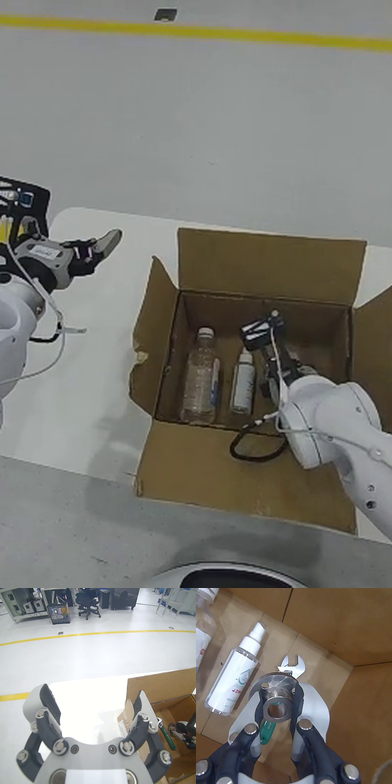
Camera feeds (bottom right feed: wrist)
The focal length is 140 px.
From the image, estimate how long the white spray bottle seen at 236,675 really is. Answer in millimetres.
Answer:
Approx. 136 millimetres.
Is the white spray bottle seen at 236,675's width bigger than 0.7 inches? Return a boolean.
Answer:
True
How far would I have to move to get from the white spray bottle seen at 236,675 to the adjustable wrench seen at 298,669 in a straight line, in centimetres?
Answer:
Approx. 9 centimetres.
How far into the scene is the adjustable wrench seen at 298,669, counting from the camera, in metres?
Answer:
Approx. 0.21 metres.
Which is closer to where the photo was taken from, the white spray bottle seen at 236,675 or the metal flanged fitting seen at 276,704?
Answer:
The metal flanged fitting.
